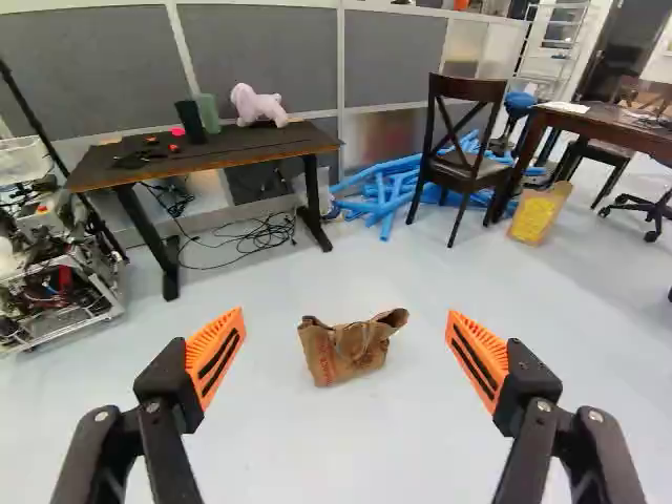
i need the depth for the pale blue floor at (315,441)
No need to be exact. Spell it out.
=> Eighty-three centimetres
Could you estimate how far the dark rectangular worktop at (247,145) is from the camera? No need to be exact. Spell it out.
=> One hundred sixteen centimetres
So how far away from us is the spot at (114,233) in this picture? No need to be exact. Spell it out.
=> One hundred fifty-three centimetres
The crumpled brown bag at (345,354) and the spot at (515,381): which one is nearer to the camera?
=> The spot at (515,381)
